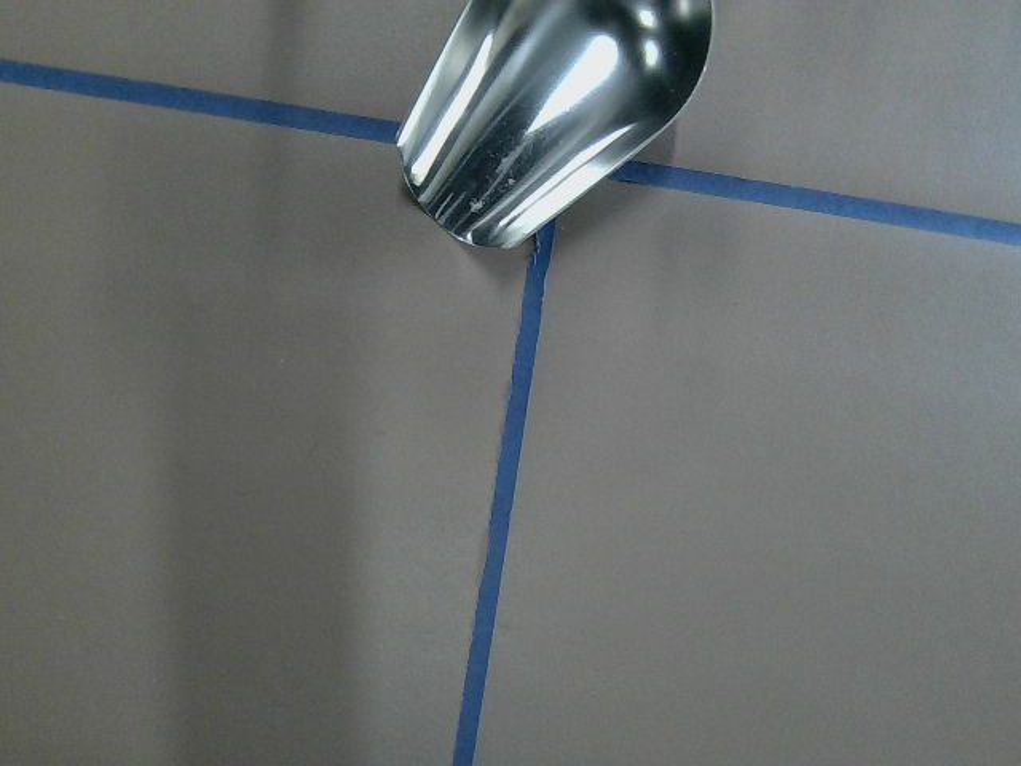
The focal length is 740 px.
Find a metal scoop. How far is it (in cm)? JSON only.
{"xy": [547, 91], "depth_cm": 31.5}
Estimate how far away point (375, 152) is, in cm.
33.7
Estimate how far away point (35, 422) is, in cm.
34.3
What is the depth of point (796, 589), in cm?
36.7
